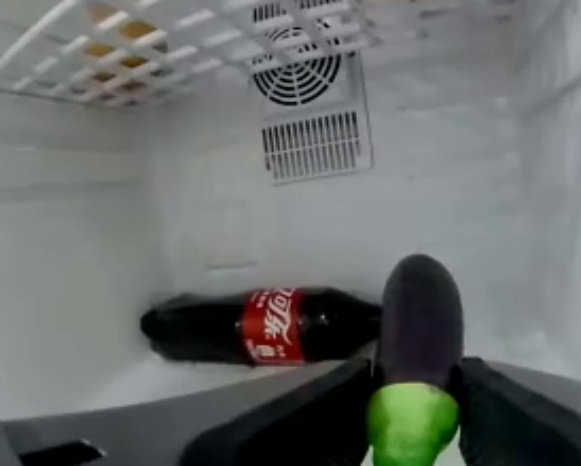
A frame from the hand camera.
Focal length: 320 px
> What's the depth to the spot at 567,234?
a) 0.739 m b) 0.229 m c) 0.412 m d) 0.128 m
d
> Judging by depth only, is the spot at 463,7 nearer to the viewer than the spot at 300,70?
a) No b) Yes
b
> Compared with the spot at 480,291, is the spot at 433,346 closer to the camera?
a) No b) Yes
b
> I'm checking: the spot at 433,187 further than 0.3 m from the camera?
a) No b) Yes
a
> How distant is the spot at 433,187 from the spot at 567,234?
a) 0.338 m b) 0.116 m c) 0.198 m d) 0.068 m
b
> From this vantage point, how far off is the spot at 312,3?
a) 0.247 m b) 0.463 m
a
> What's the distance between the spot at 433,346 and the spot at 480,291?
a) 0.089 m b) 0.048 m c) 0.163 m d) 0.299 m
c
